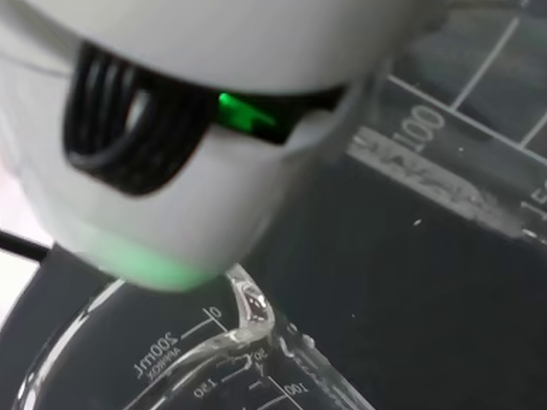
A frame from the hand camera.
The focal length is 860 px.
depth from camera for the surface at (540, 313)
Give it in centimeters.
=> 26
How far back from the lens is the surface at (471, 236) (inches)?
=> 12
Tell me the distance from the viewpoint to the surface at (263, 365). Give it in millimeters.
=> 238
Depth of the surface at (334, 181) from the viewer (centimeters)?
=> 41
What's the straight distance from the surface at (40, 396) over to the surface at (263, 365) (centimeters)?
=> 6
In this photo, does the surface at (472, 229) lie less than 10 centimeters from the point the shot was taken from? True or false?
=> false
